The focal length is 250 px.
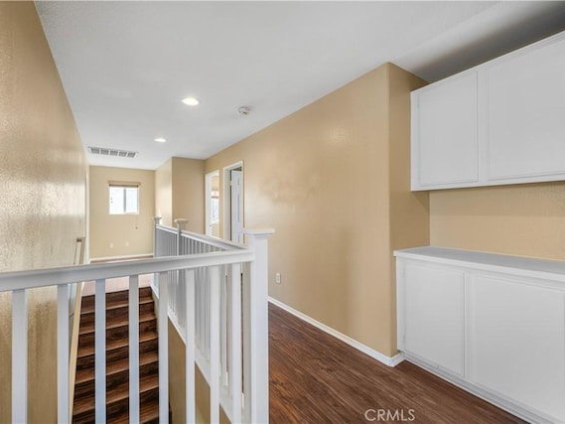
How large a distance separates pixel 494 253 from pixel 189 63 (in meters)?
2.90

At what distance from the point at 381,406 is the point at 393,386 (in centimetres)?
24

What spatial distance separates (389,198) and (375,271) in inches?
25.3

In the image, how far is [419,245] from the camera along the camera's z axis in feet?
7.87

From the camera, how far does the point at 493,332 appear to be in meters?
1.71

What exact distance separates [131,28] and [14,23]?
0.66 m

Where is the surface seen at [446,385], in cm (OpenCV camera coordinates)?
(118, 126, 189)

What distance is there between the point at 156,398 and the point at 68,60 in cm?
349

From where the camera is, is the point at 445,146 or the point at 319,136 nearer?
the point at 445,146

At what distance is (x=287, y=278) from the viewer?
3.26 m

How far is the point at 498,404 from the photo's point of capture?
1.70 metres

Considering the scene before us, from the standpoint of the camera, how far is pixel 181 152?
5090 mm

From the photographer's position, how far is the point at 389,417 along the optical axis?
160 centimetres

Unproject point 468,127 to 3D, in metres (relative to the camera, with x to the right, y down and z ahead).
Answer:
(1.41, -0.64, 2.00)

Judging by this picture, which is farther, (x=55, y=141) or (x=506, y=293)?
(x=55, y=141)

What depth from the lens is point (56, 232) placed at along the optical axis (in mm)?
1997

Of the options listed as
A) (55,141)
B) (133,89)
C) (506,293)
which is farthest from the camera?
(133,89)

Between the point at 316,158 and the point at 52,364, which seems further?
the point at 316,158

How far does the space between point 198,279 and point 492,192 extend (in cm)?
256

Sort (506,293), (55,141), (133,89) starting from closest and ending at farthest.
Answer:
(506,293) → (55,141) → (133,89)

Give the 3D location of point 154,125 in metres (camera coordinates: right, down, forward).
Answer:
(-1.81, -1.21, 3.50)

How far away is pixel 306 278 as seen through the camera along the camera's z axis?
2960mm

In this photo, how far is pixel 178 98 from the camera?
8.80 ft
